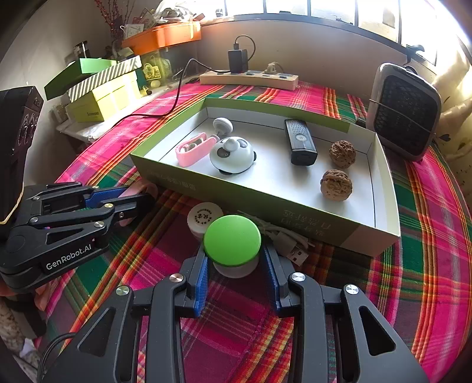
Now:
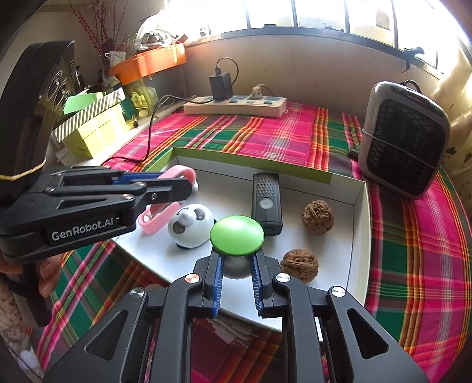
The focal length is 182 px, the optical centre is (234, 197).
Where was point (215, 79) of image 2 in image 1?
[233, 53]
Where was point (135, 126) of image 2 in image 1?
[148, 93]
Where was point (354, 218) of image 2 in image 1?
[369, 162]
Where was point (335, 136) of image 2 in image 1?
[343, 109]
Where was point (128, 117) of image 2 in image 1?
[139, 87]
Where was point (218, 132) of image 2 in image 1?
[239, 96]
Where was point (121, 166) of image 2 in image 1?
[141, 121]
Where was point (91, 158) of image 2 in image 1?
[101, 121]
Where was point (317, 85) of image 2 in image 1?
[325, 68]
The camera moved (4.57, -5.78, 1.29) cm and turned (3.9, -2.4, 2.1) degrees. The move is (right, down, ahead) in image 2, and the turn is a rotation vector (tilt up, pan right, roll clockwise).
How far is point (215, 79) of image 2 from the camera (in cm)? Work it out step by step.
In image 1: (233, 53)
Lens distortion: too large to triangulate
Estimated depth ~ 35.6 cm
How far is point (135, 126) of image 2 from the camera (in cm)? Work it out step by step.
In image 1: (148, 93)
Lens distortion: too large to triangulate
Estimated depth ~ 44.2 cm
